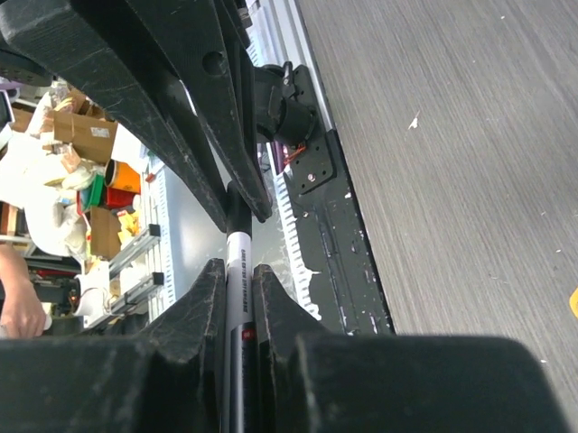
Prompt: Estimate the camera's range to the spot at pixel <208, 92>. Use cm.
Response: 13.5 cm.

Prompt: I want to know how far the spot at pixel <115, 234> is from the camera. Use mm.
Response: 2722 mm.

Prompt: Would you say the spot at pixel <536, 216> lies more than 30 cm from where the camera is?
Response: Yes.

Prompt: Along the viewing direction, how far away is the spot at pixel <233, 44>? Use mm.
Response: 153 mm.

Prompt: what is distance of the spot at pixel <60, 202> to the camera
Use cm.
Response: 284.7 cm.

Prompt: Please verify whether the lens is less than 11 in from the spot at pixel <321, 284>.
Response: No.

